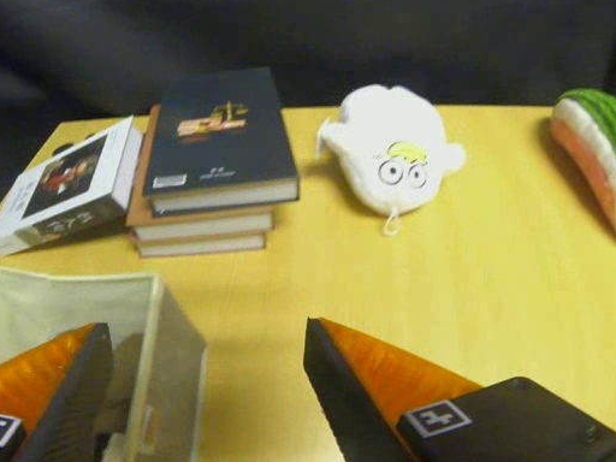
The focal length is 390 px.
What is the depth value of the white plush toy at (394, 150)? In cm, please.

Looks like 45.3 cm.

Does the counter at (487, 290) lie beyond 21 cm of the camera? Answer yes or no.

Yes.

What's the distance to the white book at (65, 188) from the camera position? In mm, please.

The white book at (65, 188) sits about 443 mm away.

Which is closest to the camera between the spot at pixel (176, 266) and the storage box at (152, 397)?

The storage box at (152, 397), by the look of it.

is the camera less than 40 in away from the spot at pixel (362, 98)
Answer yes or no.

Yes.

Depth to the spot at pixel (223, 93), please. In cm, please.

It's 51.4 cm away.

